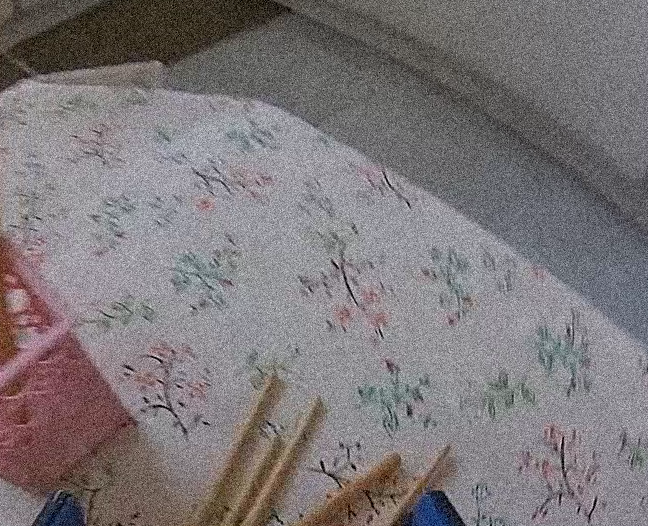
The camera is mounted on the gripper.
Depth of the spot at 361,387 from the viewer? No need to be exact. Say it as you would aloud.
Two hundred eighty-six millimetres
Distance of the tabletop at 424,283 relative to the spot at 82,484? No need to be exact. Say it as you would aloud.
Two hundred thirty-four millimetres
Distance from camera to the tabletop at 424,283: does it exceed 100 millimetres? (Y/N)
Y
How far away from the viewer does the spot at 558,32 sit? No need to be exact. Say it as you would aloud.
Six hundred thirty millimetres
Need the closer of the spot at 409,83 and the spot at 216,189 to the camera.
The spot at 216,189
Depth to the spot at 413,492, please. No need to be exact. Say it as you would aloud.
Two hundred fifty-three millimetres
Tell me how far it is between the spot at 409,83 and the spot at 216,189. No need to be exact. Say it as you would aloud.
Six hundred seventy-two millimetres
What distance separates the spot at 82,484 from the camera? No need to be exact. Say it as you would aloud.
Two hundred thirty-eight millimetres
